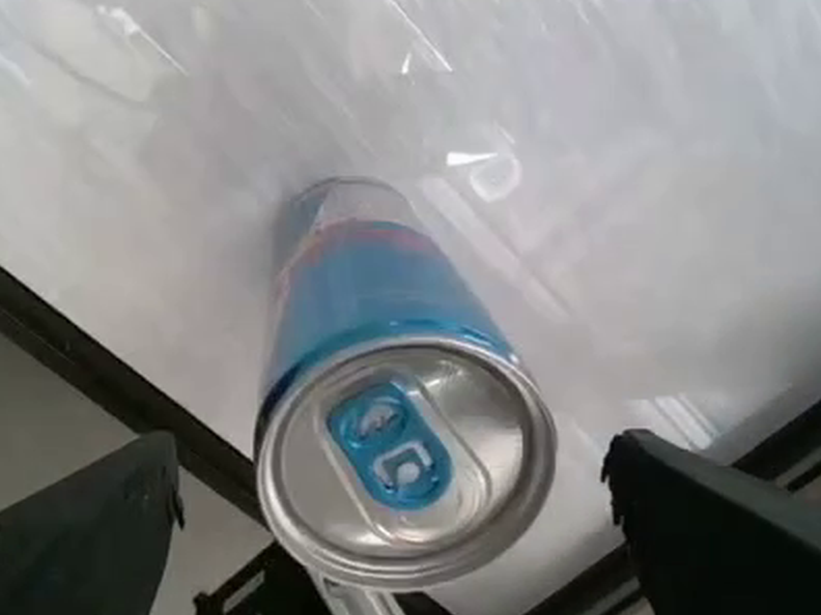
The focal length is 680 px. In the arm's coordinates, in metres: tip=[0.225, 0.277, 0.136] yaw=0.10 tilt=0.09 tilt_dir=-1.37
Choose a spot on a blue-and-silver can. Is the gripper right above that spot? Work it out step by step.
Blue-and-silver can: pixel (390, 435)
Spot straight below the gripper: (396, 424)
Offset right in the image: about -0.001 m
Offset up in the image: about -0.002 m
Image right, in the arm's axes = (cos(yaw), sin(yaw)) = (cos(0.10), sin(0.10)) = (0.995, 0.100)
Image up, in the arm's axes = (-sin(yaw), cos(yaw)) = (-0.100, 0.995)
Move = offset right * image right + offset up * image up = -0.001 * (0.995, 0.100) + (-0.002) * (-0.100, 0.995) = (-0.001, -0.002) m
New position = tip + move = (0.225, 0.277) + (-0.001, -0.002) = (0.224, 0.275) m
Distance to move = sqrt((-0.001)^2 + (-0.002)^2) = 0.002 m
Lined up (within 0.02 m)? 0.002 < 0.02, so yes
